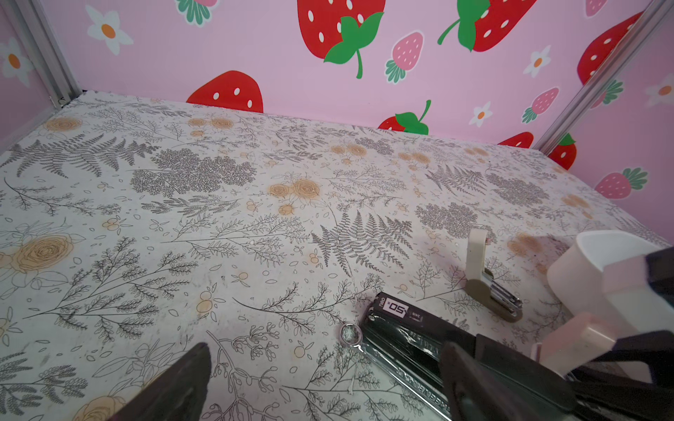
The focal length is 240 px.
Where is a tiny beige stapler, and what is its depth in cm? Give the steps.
Location: (489, 284)
Edge pixels: (466, 244), (506, 321)
Size in the image = √((506 - 466)² + (321 - 244)²) = 87 px
Real size ≈ 9.8 cm
Distance from the camera = focal length · real size / size in the image = 240 · 9.8 / 87 = 27.0 cm
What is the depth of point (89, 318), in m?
0.190
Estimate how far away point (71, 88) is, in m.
0.437
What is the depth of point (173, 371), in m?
0.078
